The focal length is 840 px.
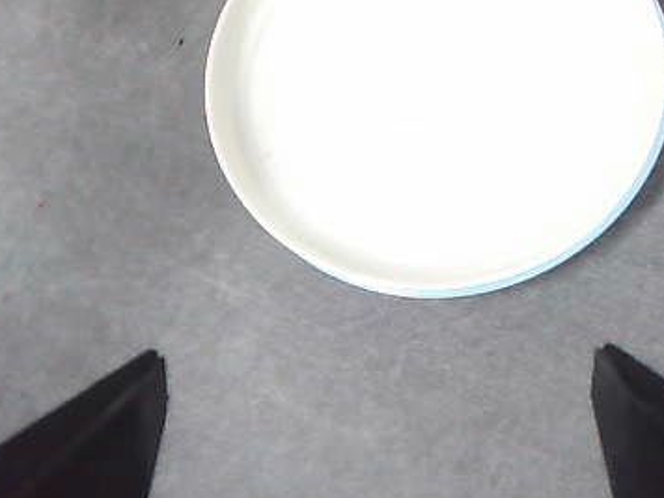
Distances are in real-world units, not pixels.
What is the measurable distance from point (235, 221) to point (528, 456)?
168 mm

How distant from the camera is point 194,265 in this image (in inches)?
15.76

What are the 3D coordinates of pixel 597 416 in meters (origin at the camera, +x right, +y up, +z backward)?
(0.038, -0.024, -0.121)

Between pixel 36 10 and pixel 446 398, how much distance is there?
1.020ft

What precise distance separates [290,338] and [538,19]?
0.612ft

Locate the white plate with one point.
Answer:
[439, 73]

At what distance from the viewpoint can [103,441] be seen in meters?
0.103

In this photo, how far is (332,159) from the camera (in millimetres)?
389

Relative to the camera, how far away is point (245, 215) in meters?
0.402

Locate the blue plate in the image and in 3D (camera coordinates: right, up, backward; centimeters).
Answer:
(659,124), at (13.4, 5.1, -33.5)

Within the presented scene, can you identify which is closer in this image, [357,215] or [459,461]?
[459,461]

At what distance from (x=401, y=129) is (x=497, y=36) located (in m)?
0.064

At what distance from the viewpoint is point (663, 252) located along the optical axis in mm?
345

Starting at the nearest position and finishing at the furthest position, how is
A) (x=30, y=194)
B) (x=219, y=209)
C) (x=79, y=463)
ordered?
(x=79, y=463) → (x=219, y=209) → (x=30, y=194)

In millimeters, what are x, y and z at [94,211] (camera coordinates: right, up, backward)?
(-117, 19, -423)

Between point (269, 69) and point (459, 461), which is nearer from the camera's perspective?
point (459, 461)

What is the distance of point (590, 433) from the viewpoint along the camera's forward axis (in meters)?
0.333

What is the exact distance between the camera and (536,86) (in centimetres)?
37.5

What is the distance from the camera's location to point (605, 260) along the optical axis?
35.0 centimetres
